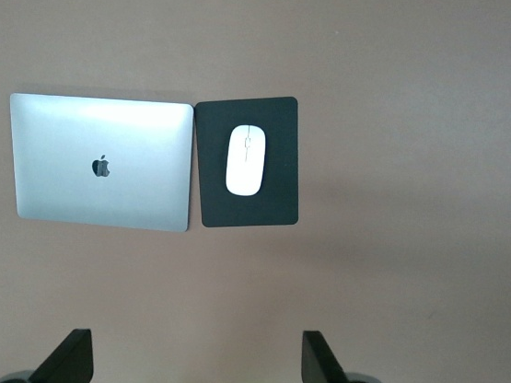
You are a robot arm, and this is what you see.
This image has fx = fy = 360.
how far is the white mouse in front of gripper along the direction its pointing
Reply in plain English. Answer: 41.7 centimeters or so.
